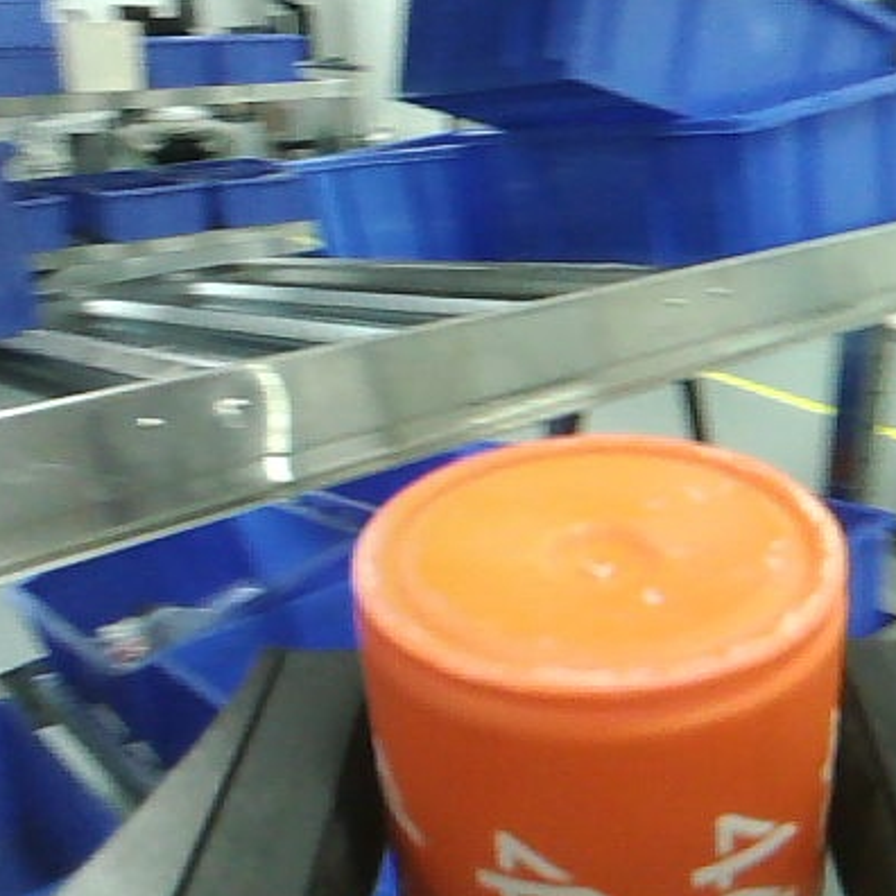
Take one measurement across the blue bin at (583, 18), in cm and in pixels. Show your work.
Real size ≈ 52.4 cm
Edge pixels: (410, 18), (894, 18)
Size in pixels = 894 − 410 = 484 px
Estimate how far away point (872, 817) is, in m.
0.09
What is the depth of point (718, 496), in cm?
10.2
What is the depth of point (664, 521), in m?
0.10
